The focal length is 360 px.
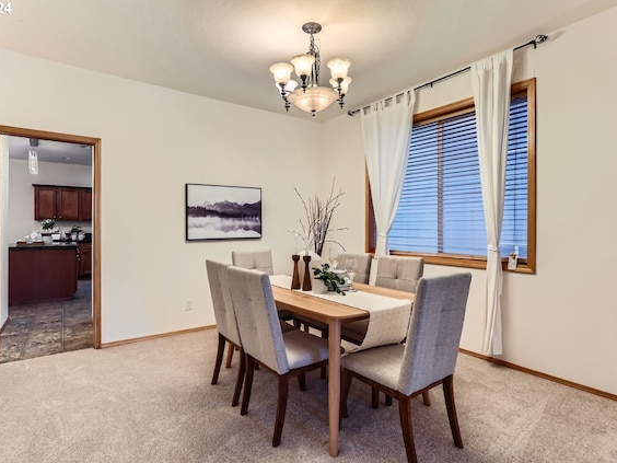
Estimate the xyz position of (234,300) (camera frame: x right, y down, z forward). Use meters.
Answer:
(-0.45, 0.42, 2.22)

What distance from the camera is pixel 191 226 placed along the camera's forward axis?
13.4 ft

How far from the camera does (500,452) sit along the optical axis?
1.89 metres

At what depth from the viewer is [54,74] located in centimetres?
330

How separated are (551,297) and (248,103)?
3.64m

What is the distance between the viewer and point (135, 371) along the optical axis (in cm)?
297

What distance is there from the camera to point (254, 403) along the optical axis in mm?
2443

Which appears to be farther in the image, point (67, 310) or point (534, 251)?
point (67, 310)

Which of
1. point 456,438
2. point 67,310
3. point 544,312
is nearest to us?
point 456,438

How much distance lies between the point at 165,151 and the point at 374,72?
90.2 inches

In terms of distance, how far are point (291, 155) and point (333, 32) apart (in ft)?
7.35

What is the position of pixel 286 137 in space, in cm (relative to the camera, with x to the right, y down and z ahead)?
(-30, -125, 483)

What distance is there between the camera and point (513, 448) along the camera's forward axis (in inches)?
75.8

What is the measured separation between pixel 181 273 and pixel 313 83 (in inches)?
95.5

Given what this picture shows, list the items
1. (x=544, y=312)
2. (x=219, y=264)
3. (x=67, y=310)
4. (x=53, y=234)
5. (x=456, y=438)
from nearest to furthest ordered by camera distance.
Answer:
(x=456, y=438) → (x=219, y=264) → (x=544, y=312) → (x=67, y=310) → (x=53, y=234)

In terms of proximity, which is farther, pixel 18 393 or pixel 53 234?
pixel 53 234

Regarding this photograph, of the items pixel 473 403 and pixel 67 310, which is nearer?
pixel 473 403

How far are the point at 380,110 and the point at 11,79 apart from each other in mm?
3480

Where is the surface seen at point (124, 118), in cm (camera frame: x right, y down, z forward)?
(-184, -112, 365)

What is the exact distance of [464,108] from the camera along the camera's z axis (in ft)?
11.2

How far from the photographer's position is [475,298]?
3.31 m

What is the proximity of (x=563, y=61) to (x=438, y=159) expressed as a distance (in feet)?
4.23

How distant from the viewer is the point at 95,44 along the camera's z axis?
2.95 metres
